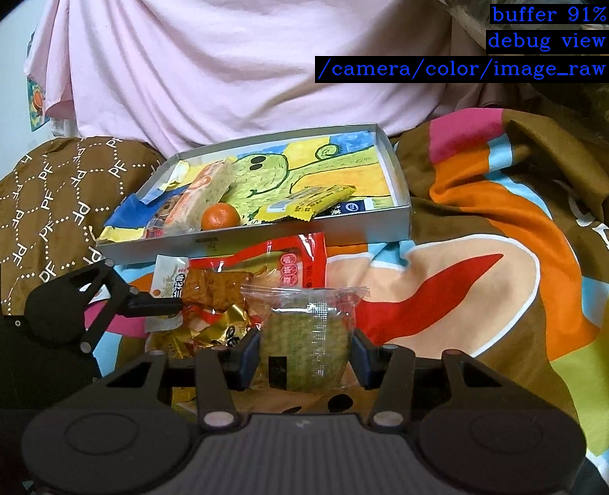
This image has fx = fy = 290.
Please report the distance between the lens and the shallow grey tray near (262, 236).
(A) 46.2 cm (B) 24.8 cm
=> (B)
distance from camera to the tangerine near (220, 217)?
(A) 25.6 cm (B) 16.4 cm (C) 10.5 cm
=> (A)
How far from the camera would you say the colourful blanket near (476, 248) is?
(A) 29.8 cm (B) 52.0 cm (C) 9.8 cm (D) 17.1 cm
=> (D)
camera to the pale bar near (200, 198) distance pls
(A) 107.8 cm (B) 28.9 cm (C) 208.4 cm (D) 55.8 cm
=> (B)
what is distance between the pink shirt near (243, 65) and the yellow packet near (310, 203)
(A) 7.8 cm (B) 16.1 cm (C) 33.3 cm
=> (C)
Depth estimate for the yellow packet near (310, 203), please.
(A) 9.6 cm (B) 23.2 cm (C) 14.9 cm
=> (B)
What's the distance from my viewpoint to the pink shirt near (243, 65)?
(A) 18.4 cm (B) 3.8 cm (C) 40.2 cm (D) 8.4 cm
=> (C)
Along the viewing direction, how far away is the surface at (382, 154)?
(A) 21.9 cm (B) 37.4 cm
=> (B)
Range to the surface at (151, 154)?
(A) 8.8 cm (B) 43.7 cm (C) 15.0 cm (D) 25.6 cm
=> (B)
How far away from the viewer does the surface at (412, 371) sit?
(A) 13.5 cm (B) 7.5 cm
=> (B)
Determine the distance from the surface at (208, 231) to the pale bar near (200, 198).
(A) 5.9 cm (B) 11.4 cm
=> (A)
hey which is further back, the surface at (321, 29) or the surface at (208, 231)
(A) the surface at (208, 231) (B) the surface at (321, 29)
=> (B)
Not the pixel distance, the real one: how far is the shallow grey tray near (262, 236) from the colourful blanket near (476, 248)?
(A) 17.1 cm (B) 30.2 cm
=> (A)
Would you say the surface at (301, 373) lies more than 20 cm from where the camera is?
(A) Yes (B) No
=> (B)
